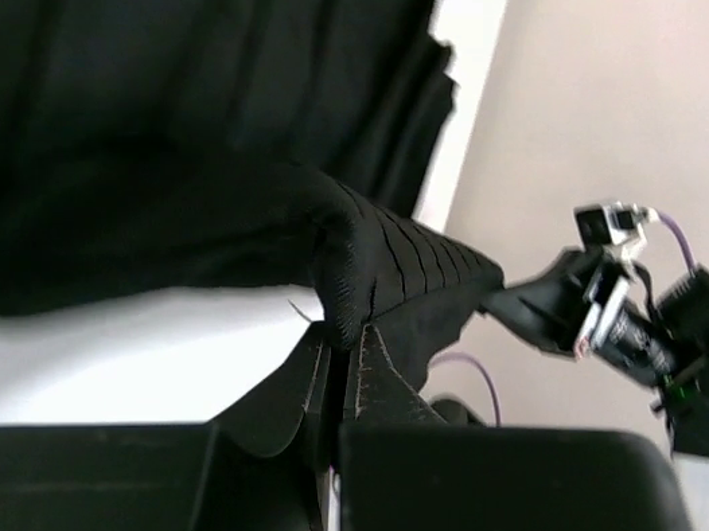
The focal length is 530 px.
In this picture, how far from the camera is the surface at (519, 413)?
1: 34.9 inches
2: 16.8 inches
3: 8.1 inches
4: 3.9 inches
1

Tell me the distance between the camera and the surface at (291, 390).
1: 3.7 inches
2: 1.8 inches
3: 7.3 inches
1

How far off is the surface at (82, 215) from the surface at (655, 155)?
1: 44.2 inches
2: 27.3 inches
2

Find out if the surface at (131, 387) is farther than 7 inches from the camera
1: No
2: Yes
2

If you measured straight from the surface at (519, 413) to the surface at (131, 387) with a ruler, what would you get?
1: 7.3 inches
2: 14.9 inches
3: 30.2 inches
3

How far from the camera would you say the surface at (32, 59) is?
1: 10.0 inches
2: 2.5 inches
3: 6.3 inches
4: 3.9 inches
3

